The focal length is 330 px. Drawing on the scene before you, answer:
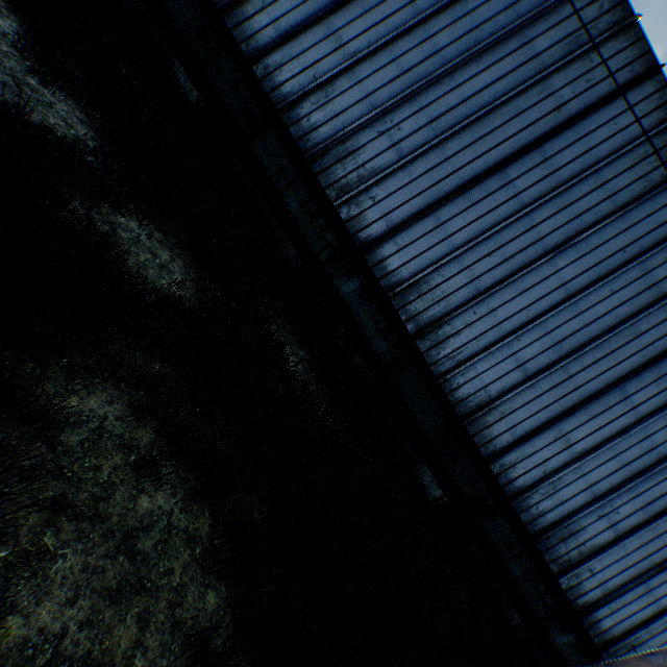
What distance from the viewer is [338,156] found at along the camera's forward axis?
360 inches

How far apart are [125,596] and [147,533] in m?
0.42

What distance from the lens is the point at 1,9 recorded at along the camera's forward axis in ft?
14.7

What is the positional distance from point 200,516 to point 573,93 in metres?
13.0

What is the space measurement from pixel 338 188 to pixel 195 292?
19.3 ft

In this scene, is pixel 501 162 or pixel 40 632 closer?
pixel 40 632

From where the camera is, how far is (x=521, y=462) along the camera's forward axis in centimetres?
995

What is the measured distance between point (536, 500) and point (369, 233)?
369 inches

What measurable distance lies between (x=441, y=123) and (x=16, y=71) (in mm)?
8887

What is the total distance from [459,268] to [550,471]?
6699 millimetres

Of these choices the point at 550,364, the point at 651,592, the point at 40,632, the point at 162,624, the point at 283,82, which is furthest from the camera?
the point at 651,592

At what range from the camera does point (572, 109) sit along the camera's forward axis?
923 centimetres

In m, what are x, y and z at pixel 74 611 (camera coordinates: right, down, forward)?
(-1.59, 1.71, 2.05)

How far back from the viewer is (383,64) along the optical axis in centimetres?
898

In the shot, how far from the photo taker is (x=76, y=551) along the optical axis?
2207 mm

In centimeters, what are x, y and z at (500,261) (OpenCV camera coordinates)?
(475, -206, 948)

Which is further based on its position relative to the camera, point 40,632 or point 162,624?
point 162,624

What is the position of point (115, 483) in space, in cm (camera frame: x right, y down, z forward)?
(-173, 119, 264)

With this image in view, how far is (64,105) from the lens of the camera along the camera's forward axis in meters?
4.61

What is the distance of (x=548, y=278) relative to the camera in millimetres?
9555

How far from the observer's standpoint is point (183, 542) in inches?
114

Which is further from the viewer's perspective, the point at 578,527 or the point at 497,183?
the point at 578,527

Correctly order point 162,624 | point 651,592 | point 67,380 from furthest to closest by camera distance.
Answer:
point 651,592 > point 67,380 > point 162,624
